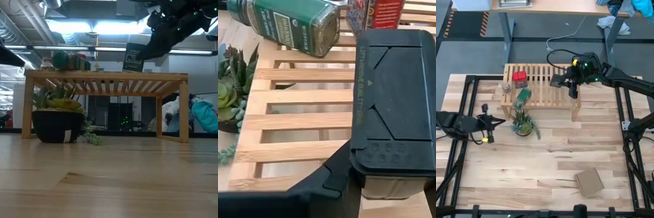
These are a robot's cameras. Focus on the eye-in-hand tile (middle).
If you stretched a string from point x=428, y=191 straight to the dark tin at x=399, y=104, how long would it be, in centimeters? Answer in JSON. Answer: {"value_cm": 4.0}
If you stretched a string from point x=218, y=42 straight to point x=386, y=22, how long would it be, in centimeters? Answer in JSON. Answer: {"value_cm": 39.3}
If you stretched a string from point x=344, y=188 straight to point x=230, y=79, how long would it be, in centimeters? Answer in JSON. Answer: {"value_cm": 32.2}
